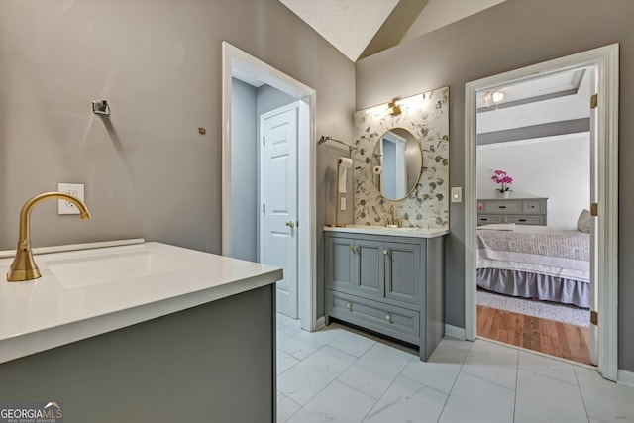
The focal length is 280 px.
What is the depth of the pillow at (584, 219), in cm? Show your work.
Edges: (584, 208), (583, 232)
Real span ≈ 30.1 cm
Apparent span = √((584 − 583)² + (232 − 208)²) = 24 px
Distance from the camera = focal length × real span / apparent span = 280 × 30.1 / 24 = 351.2 cm
